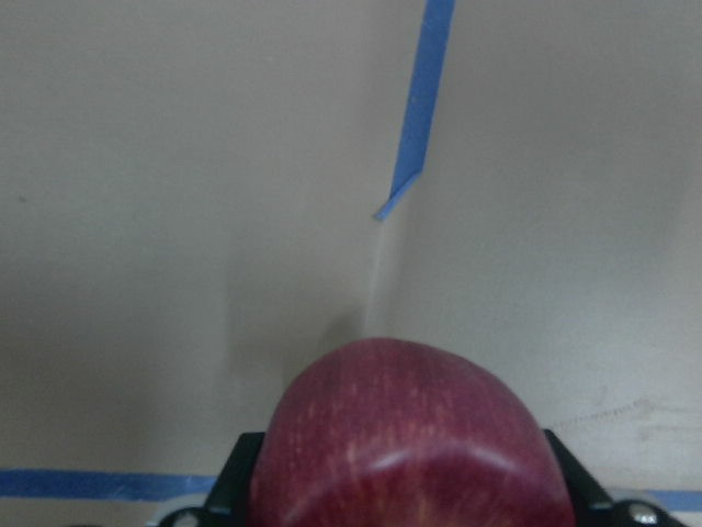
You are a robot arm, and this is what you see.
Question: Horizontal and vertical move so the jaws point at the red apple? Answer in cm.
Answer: 0.3 cm to the left, 2.1 cm up

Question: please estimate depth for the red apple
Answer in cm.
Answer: roughly 12.2 cm

